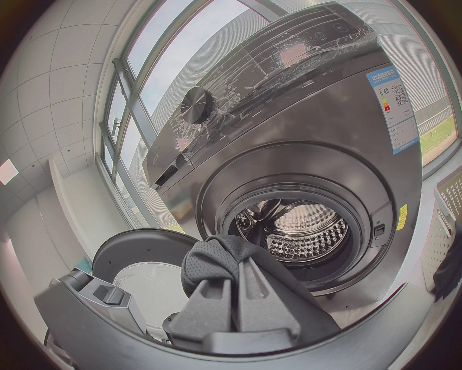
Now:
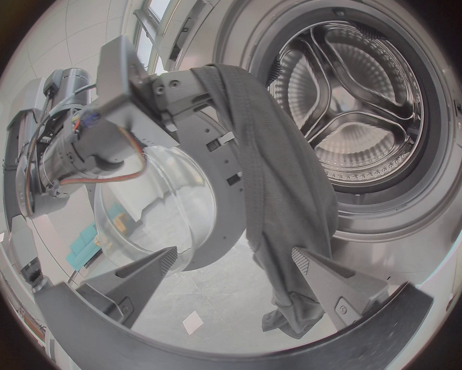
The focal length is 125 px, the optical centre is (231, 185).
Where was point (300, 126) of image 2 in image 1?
[261, 209]
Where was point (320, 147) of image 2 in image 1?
[278, 222]
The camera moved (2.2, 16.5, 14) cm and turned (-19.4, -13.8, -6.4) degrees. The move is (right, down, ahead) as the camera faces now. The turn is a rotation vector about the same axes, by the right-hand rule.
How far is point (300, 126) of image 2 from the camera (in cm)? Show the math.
Match in image 1: (261, 209)
Lens distortion: too large to triangulate
Estimated depth ≈ 39.7 cm
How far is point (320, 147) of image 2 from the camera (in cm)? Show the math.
Match in image 1: (278, 222)
Lens distortion: too large to triangulate
Estimated depth ≈ 39.0 cm
